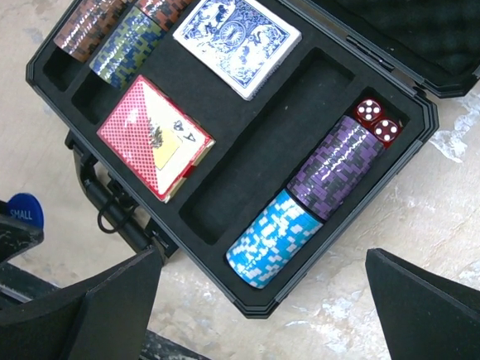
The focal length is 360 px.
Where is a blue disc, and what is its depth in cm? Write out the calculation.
Position in the image: (24, 210)
Edge pixels: (8, 201), (42, 214)
Size in pixels = sqrt((42 - 8)^2 + (214 - 201)^2) = 36 px
True size: about 3.4 cm
Distance = focal length * true size / size in pixels = 360 * 3.4 / 36 = 34.0 cm
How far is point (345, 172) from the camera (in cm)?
24.9
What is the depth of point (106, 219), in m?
0.354
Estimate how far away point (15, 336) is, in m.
0.060
